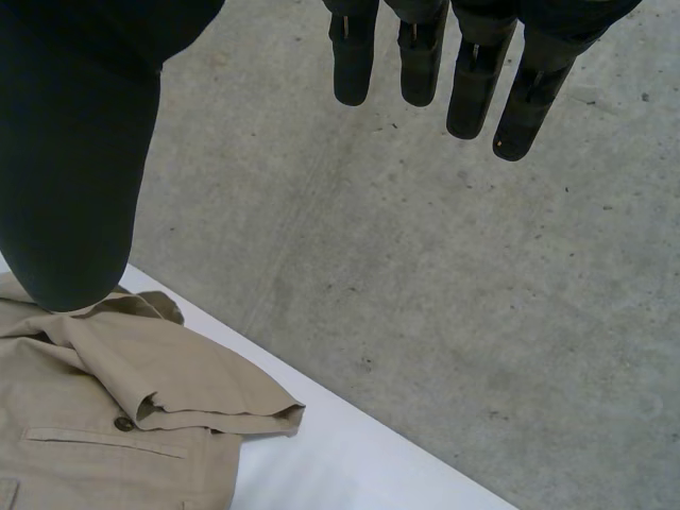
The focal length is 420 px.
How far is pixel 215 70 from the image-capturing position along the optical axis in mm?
720

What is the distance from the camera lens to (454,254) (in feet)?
2.061

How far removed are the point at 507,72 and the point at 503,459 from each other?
0.569 metres

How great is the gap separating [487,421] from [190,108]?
710mm

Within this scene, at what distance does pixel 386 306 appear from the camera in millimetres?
660

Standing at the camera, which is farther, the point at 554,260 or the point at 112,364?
the point at 554,260

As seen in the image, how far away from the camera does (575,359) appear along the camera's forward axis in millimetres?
591

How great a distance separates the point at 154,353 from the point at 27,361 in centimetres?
11.9

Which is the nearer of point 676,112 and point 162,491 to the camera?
point 162,491

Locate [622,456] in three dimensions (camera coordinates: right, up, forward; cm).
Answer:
(40.1, -28.8, 58.2)

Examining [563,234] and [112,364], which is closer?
[112,364]

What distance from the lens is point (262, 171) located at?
27.76 inches

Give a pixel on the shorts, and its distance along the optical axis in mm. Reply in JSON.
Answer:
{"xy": [117, 414], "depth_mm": 353}

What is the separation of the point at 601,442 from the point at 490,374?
0.174 meters

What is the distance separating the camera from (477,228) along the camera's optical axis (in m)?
0.618

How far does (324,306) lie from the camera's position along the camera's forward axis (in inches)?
27.06

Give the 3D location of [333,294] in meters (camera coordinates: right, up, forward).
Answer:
(-0.005, -0.070, 0.682)

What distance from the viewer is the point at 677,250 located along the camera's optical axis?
0.550 meters
